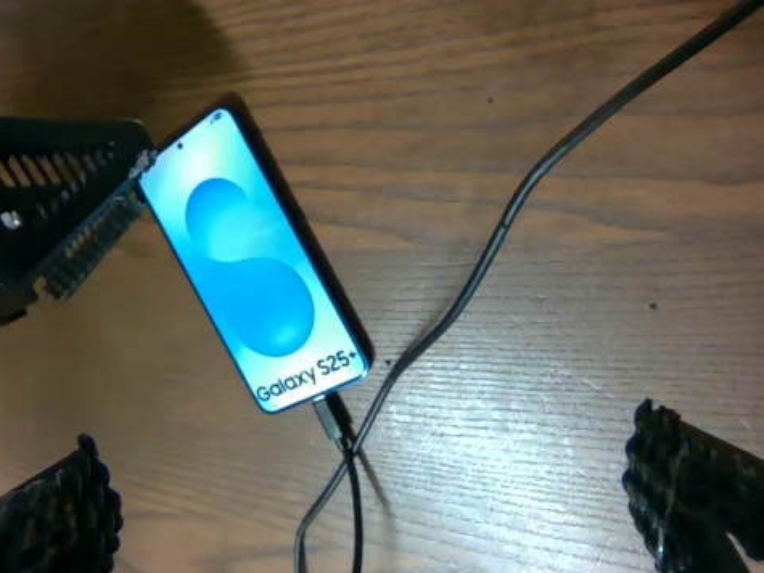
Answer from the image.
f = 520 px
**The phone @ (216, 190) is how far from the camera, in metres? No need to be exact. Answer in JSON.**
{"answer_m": 0.27}

